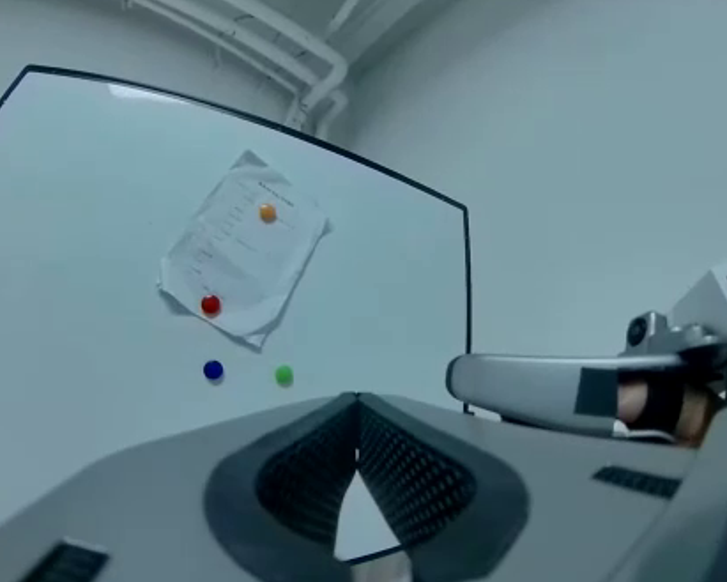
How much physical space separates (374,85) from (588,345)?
6.760 ft

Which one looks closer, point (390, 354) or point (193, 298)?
point (193, 298)

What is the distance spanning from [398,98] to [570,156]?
1155mm

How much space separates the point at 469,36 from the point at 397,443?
188.0 cm

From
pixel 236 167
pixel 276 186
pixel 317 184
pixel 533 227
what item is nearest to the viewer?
pixel 236 167

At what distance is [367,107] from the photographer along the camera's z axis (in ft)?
5.49

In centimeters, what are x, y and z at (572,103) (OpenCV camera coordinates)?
(79.9, -67.7, 71.4)

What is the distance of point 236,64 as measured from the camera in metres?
1.22

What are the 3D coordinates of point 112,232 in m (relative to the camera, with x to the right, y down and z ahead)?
(-0.392, -0.081, 0.314)

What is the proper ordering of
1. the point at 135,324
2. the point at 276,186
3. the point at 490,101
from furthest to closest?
the point at 490,101 → the point at 276,186 → the point at 135,324

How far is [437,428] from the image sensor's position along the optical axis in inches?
3.27

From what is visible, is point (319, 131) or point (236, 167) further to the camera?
point (319, 131)

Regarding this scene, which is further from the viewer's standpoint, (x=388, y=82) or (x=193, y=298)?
(x=388, y=82)

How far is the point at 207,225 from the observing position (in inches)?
15.45

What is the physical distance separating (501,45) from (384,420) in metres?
1.67

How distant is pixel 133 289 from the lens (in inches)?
12.84

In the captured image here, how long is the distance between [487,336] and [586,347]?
318 mm

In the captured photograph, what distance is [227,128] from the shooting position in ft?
1.40

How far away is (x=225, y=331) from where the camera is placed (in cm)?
39.1

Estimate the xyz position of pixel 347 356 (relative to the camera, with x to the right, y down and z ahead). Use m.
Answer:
(-0.029, 0.122, 0.492)

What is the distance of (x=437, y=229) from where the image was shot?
665mm

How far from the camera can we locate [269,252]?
442 mm

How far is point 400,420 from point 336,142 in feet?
6.36
